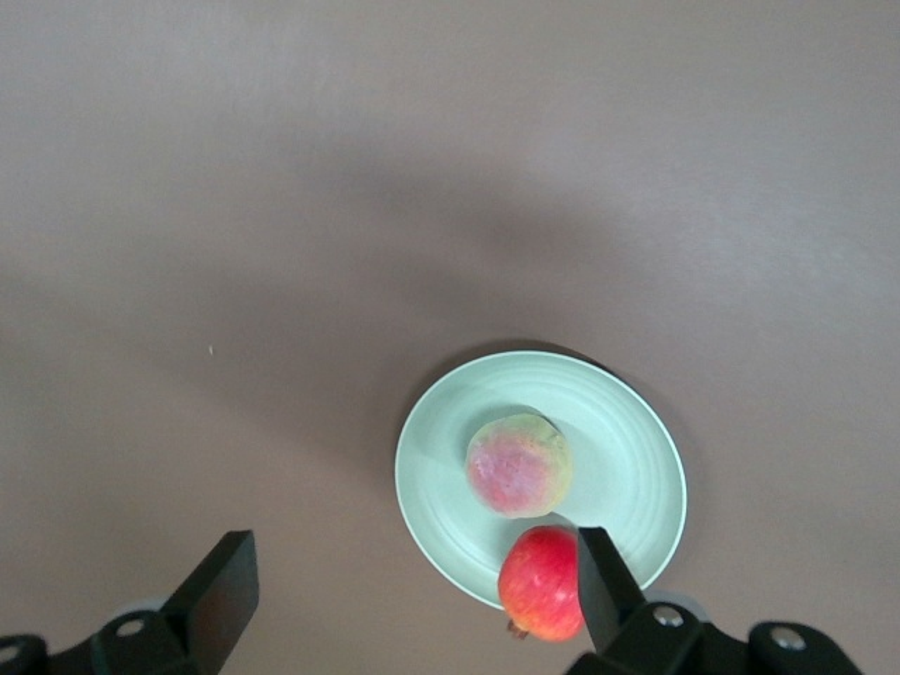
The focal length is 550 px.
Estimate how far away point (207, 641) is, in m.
0.118
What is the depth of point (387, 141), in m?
0.411
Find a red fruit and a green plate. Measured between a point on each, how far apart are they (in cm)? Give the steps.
Red fruit: at (539, 573), depth ~ 38.4 cm
Green plate: at (629, 491), depth ~ 41.2 cm
Difference across the image ~ 8.8 cm
Depth difference = 41.2 - 38.4 = 2.8 cm
Straight-line distance = sqrt(difference across the image**2 + depth difference**2) = sqrt(8.8**2 + 2.8**2) = 9.2 cm
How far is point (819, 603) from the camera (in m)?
0.396
